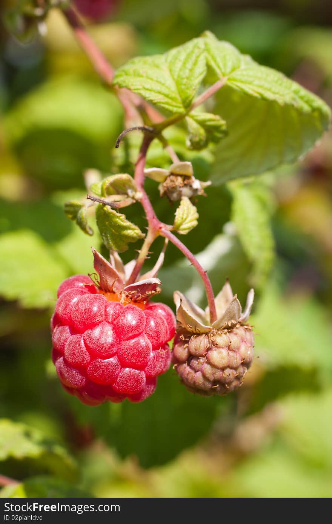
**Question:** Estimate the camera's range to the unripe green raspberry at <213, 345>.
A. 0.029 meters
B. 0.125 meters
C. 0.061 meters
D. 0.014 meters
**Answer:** B

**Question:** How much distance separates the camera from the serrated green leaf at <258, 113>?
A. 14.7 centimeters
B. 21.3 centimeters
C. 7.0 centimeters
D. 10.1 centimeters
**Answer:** A

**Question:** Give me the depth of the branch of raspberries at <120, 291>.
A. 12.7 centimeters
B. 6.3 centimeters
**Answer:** A

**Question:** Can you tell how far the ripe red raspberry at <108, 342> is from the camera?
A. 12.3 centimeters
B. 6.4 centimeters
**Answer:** A

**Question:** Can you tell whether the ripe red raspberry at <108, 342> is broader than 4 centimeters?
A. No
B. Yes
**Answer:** A

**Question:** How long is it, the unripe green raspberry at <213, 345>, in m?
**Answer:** 0.017 meters

